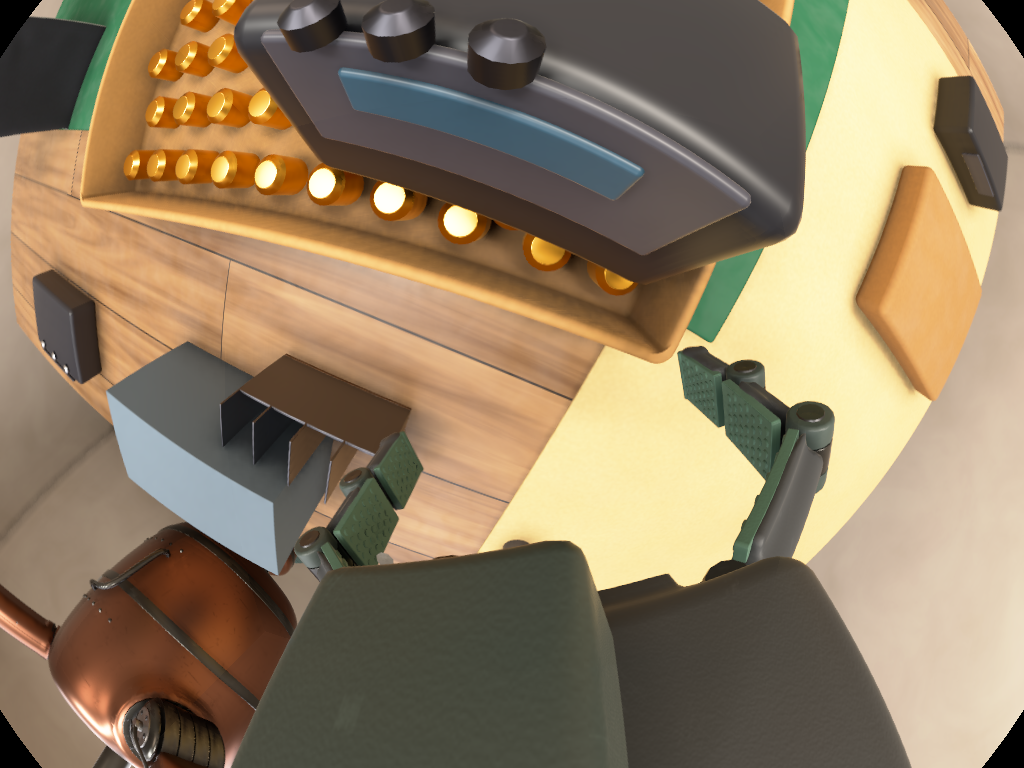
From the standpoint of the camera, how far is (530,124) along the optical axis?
83 mm

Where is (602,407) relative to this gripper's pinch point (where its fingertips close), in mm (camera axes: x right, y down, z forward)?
(67, 7, 153)

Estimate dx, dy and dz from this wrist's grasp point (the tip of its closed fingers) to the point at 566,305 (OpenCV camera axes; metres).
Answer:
(0.019, -0.064, 0.053)

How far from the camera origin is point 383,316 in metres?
0.295

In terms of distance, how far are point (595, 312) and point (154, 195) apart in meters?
0.432

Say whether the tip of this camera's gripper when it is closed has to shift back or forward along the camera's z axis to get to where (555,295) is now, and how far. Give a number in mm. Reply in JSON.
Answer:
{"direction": "forward", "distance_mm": 72}

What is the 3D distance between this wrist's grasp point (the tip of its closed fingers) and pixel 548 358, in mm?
144

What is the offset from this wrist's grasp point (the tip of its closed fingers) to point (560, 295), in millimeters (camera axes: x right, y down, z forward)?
(19, -77, 79)

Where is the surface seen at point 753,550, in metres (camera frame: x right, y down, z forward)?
(0.050, 0.034, 0.058)

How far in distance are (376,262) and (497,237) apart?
0.102 m

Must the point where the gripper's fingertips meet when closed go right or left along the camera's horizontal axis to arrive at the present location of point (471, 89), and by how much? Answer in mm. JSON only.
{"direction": "left", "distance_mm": 26}

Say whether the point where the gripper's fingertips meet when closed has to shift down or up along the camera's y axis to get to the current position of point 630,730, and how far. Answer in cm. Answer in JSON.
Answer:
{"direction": "down", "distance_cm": 2.3}

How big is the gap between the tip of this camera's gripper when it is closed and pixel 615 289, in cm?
10.9

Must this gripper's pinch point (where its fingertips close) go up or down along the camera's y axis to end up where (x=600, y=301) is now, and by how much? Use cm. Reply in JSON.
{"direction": "up", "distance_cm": 7.7}

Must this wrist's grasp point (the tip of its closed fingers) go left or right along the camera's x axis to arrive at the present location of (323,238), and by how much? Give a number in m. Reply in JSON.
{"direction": "left", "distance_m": 0.127}

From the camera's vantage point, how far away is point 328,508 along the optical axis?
15.78 inches

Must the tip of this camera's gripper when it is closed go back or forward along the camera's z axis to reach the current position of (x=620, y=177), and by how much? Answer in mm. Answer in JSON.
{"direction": "back", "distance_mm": 78}

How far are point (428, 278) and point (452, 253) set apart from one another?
79 mm

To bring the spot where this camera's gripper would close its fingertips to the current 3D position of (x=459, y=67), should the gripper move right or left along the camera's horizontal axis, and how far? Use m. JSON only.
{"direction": "left", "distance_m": 0.028}

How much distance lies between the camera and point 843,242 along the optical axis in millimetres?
240
